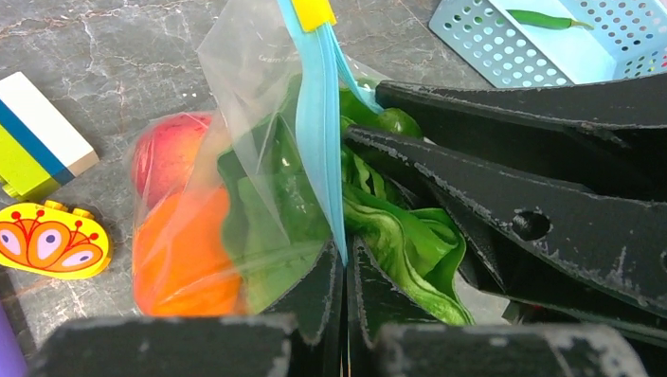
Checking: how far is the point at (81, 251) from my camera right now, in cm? 25.7 centimeters
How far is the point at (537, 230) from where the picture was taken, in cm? 9.7 centimeters
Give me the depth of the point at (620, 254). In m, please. 0.078 meters
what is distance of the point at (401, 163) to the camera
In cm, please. 13.2 centimeters
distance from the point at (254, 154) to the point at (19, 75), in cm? 20.6 centimeters
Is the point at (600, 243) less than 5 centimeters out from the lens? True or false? false
